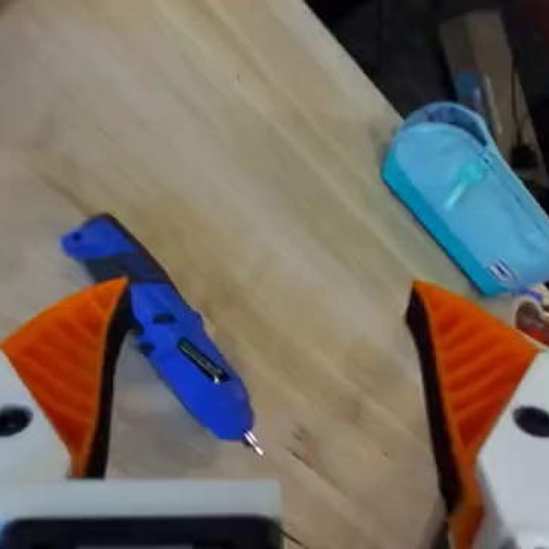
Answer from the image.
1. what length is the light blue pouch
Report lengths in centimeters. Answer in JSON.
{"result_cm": 23.9}
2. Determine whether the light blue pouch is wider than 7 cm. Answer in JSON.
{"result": true}
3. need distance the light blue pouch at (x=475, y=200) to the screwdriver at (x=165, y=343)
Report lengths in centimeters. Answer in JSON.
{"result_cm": 35.6}
